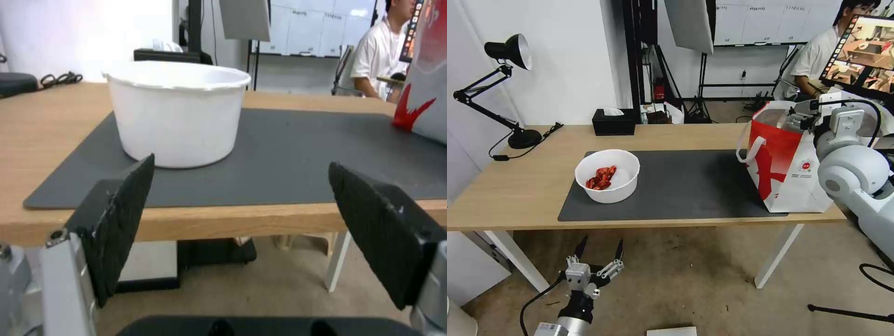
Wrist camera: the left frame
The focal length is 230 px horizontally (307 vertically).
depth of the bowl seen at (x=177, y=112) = 29.4 centimetres
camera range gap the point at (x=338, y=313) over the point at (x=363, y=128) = 54.3 centimetres
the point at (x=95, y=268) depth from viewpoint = 7.8 centimetres
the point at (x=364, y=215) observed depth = 9.7 centimetres
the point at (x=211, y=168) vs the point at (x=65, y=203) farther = The point at (x=211, y=168)
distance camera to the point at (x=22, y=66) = 76.7 centimetres
